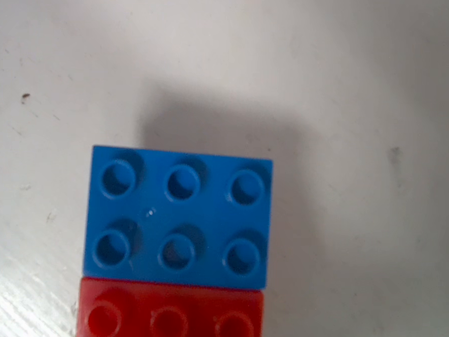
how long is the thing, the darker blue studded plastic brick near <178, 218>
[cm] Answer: about 4.2 centimetres
